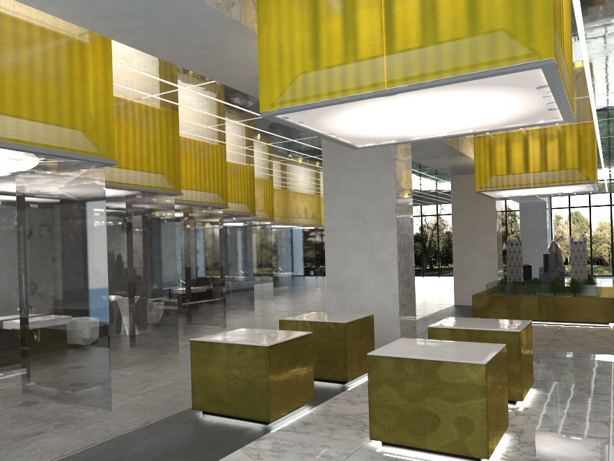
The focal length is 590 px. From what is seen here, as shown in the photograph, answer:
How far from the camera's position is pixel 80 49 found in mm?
8340

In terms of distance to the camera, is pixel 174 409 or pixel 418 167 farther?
pixel 418 167

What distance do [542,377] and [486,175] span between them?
32.2 feet

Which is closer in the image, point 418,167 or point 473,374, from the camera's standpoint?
point 473,374

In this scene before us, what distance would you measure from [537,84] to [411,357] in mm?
3283

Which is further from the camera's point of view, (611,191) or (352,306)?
(611,191)

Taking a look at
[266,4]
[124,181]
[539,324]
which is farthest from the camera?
[539,324]

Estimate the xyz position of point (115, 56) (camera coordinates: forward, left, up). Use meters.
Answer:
(9.96, 3.25, 3.05)

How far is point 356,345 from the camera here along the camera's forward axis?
11384 millimetres

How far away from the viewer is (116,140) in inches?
479

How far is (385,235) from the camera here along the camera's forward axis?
45.5ft

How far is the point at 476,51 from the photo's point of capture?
6671 mm

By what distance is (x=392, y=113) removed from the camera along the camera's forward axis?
8201 mm

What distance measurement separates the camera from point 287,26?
7485 mm

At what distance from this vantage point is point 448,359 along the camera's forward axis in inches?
288

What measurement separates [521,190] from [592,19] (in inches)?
431

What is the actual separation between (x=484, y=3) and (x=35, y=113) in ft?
17.6

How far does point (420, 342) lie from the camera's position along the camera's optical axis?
340 inches

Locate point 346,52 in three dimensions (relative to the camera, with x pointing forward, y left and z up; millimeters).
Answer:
(7190, -416, 2019)

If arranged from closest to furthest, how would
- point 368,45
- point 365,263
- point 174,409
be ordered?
1. point 368,45
2. point 174,409
3. point 365,263

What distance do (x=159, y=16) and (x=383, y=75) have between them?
2747 millimetres

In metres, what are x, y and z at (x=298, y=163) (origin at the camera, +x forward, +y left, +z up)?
(24.70, 0.36, 2.66)

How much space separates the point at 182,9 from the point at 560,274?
61.1 feet
